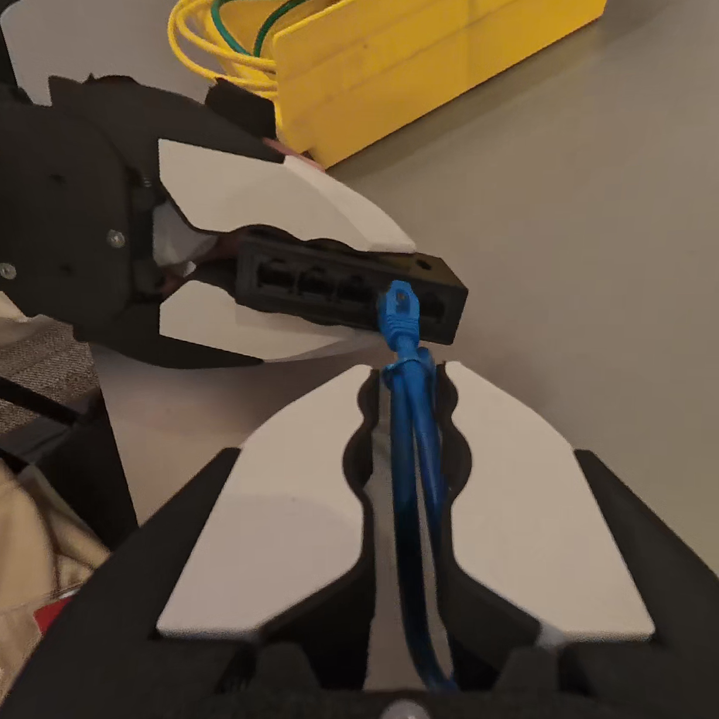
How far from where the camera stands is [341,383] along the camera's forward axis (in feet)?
0.379

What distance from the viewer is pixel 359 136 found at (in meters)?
0.368

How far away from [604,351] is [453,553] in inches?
9.55

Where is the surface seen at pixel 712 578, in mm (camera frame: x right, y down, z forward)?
(52, 32, 61)

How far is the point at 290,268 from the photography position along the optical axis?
0.579ft

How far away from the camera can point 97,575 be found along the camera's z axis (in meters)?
0.071

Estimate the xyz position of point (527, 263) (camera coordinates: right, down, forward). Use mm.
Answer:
(113, -62, 308)

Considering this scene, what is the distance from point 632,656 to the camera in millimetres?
53

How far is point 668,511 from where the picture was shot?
222mm

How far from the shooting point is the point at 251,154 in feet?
0.561

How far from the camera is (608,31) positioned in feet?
1.274

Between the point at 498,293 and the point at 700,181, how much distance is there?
0.527 ft

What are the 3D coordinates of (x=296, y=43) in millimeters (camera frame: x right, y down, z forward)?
(-32, -178, 294)

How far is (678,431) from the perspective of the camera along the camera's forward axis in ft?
0.783
